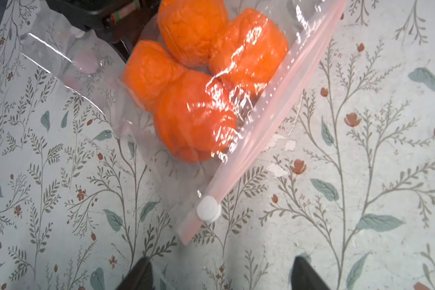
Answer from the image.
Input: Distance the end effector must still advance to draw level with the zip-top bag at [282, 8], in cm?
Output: 21
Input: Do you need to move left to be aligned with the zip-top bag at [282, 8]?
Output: nope
